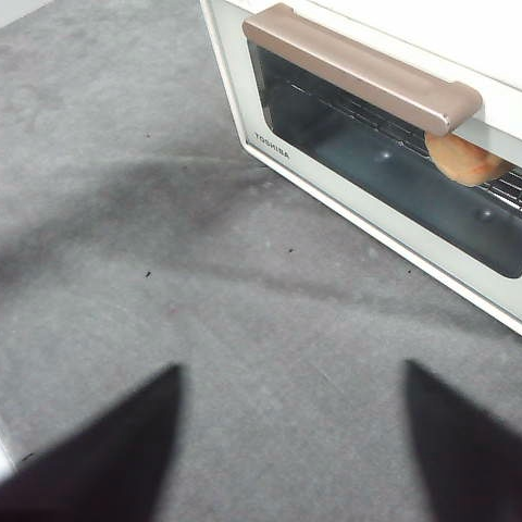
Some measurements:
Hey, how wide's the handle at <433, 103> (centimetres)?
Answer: 2.4 cm
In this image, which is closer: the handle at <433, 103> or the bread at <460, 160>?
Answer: the handle
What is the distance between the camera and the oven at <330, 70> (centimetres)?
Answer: 25.8 cm
